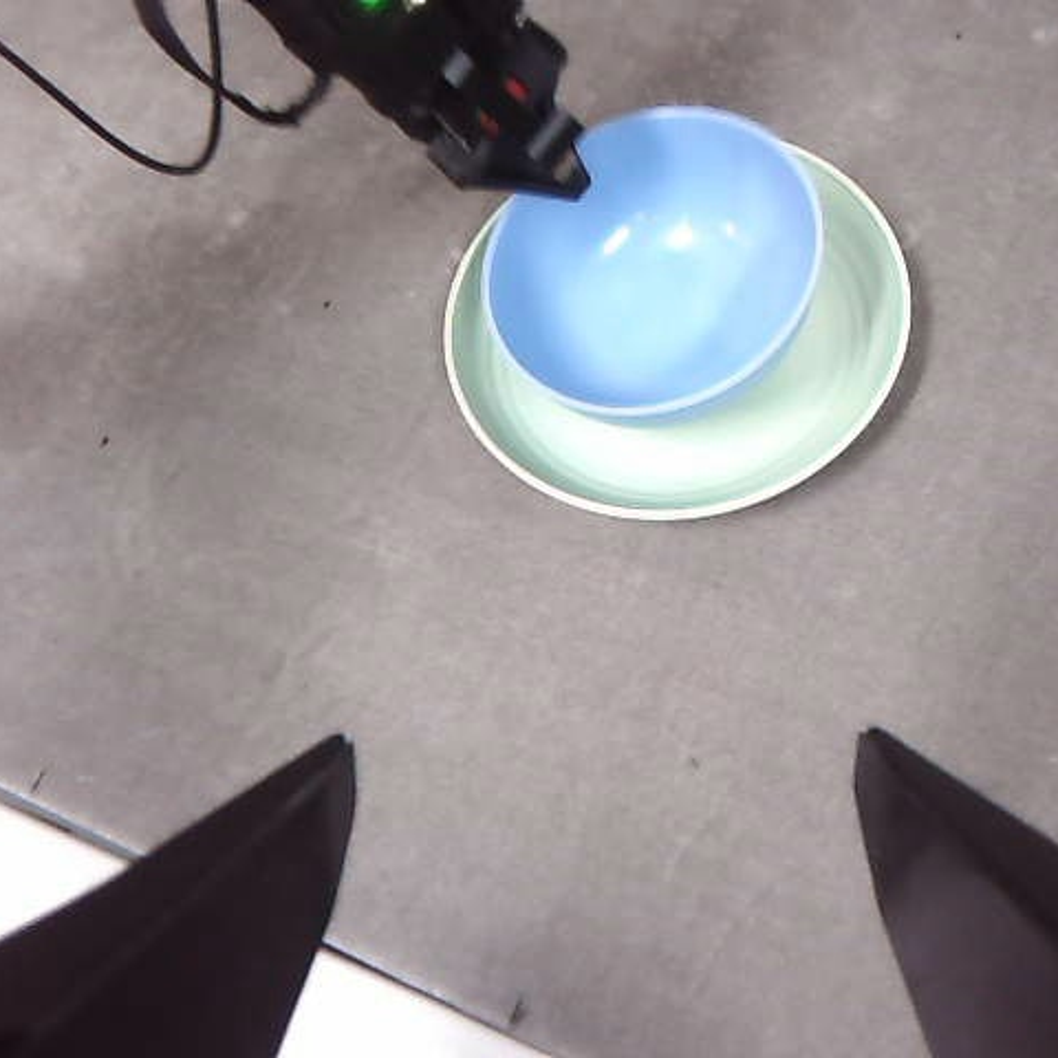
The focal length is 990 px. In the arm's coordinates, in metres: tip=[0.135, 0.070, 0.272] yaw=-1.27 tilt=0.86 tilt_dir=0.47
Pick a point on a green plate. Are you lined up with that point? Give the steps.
Green plate: pixel (829, 397)
Spot straight below the gripper: (743, 940)
Error right in the image: about 0.051 m
Error up in the image: about 0.214 m
Image right, in the arm's axes = (cos(yaw), sin(yaw)) = (cos(-1.27), sin(-1.27)) = (0.296, -0.955)
Image up, in the arm's axes = (-sin(yaw), cos(yaw)) = (0.955, 0.296)
Move = error right * image right + error up * image up = 0.051 * (0.296, -0.955) + 0.214 * (0.955, 0.296) = (0.219, 0.015) m
New position = tip + move = (0.135, 0.070) + (0.219, 0.015) = (0.354, 0.085) m
Distance to move = sqrt(0.219^2 + 0.015^2) = 0.220 m
Lined up (within 0.02 m)? 0.220 >= 0.02, so no
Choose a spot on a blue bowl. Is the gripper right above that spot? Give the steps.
Blue bowl: pixel (653, 252)
Spot straight below the gripper: (743, 940)
Error right in the image: about -0.023 m
Error up in the image: about 0.295 m
Image right, in the arm's axes = (cos(yaw), sin(yaw)) = (cos(-1.27), sin(-1.27)) = (0.296, -0.955)
Image up, in the arm's axes = (-sin(yaw), cos(yaw)) = (0.955, 0.296)
Move = error right * image right + error up * image up = -0.023 * (0.296, -0.955) + 0.295 * (0.955, 0.296) = (0.275, 0.109) m
New position = tip + move = (0.135, 0.070) + (0.275, 0.109) = (0.410, 0.179) m
Distance to move = sqrt(0.275^2 + 0.109^2) = 0.296 m
Lined up (within 0.02 m)? 0.296 >= 0.02, so no
